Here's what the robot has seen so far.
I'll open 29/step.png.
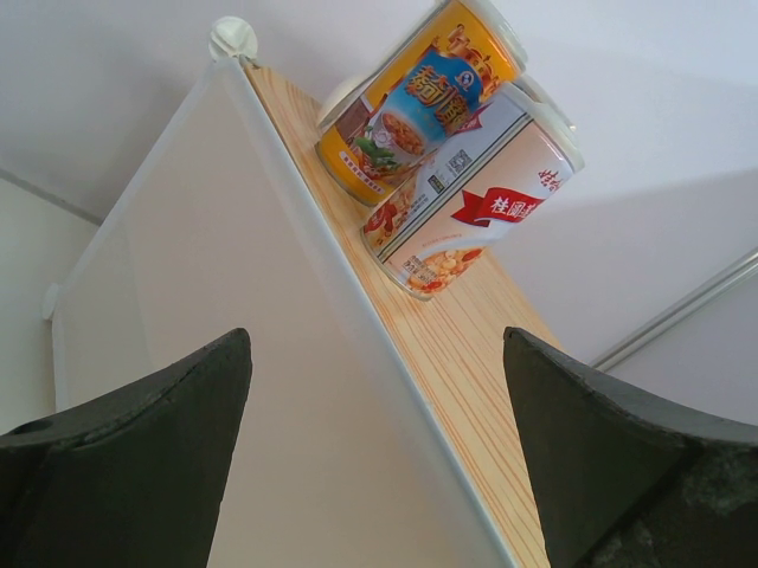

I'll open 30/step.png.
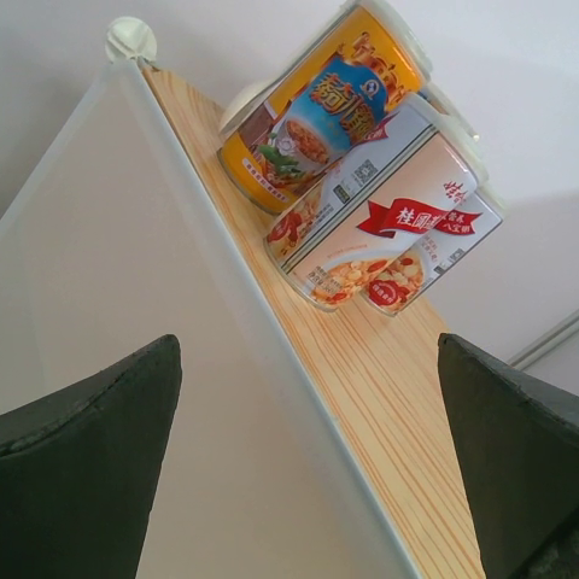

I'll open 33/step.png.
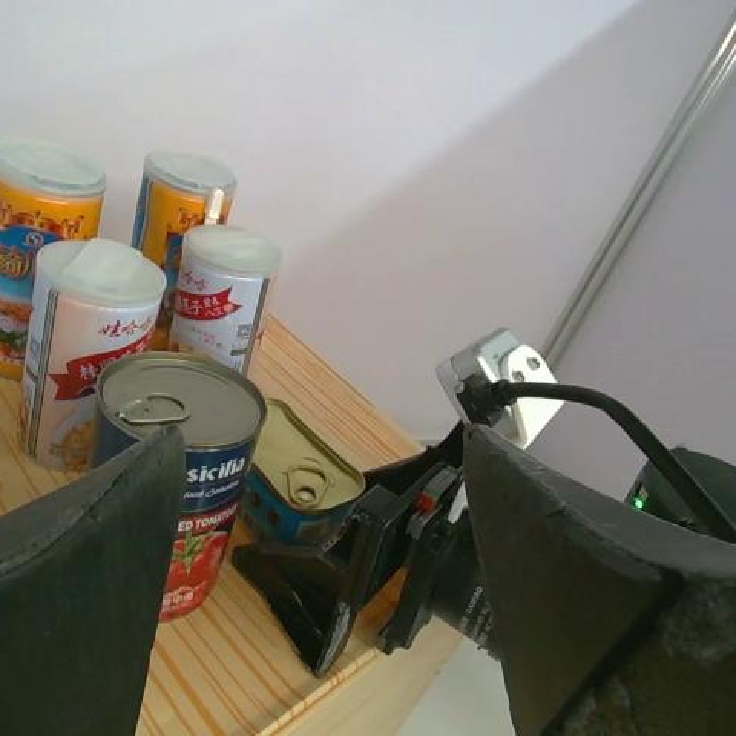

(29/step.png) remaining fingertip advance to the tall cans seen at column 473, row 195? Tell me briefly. Approx. 11.3 cm.
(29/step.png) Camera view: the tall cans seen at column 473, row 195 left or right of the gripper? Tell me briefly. Looks like right.
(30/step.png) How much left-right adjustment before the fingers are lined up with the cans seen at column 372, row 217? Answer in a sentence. It's 3.3 cm to the right.
